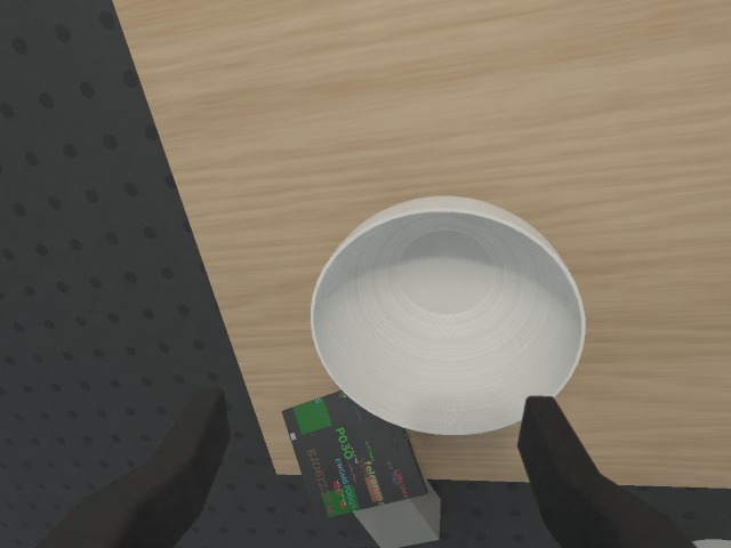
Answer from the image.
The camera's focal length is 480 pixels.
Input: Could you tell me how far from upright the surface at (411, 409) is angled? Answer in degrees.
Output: 7
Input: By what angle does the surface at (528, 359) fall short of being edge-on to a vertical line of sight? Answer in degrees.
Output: 24
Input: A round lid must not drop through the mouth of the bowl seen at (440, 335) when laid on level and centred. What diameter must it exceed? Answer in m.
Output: 0.14
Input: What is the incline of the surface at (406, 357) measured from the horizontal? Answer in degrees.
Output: 55
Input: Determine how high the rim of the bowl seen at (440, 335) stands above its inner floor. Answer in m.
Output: 0.07
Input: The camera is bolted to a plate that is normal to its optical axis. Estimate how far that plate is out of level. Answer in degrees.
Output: 29
